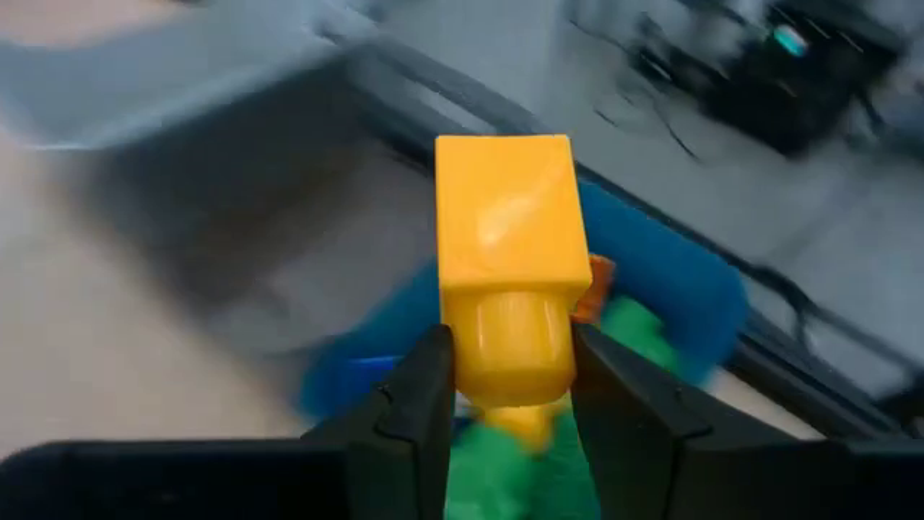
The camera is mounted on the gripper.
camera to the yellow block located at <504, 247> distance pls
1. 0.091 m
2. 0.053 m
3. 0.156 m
1. 0.091 m
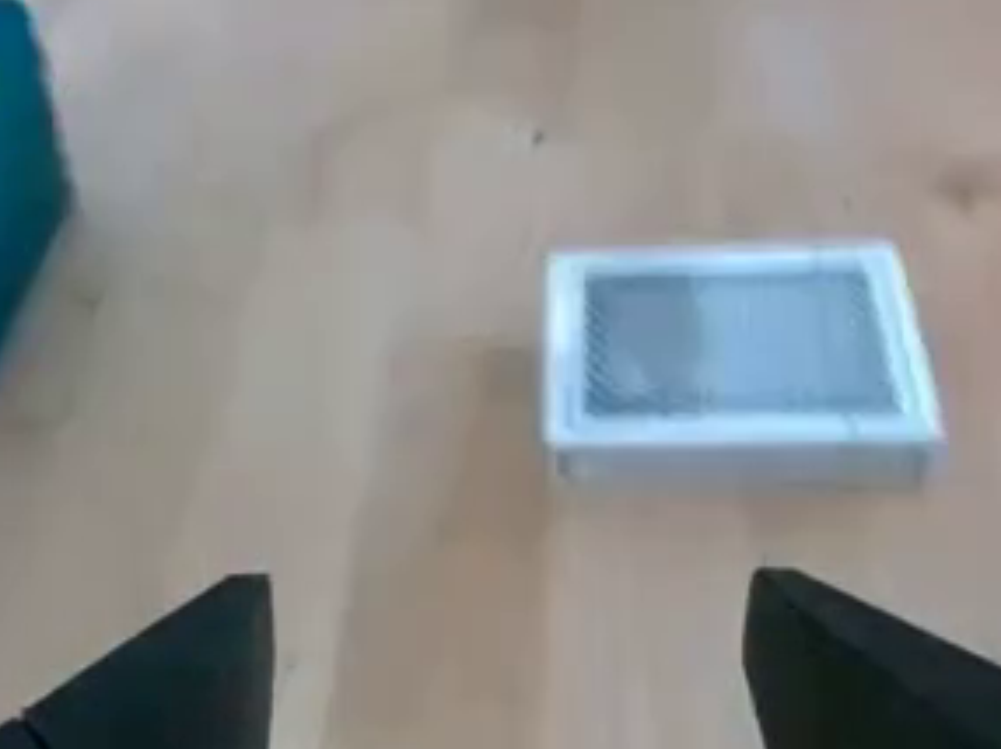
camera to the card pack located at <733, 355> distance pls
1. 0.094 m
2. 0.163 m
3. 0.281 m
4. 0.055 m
3. 0.281 m
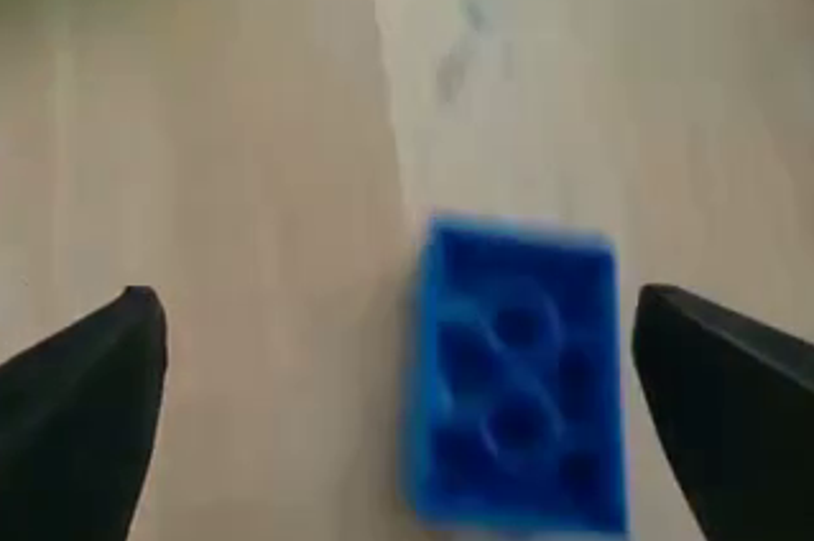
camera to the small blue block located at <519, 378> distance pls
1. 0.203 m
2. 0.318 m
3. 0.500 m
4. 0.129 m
4. 0.129 m
